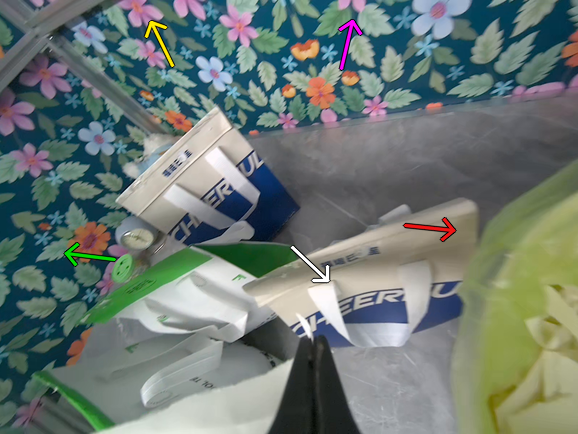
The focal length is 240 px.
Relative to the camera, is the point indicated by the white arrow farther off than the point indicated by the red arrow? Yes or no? yes
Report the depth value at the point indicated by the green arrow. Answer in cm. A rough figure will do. 70
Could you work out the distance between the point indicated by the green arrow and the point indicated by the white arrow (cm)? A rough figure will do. 79
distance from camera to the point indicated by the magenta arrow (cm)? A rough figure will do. 41
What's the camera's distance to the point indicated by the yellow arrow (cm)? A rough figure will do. 52
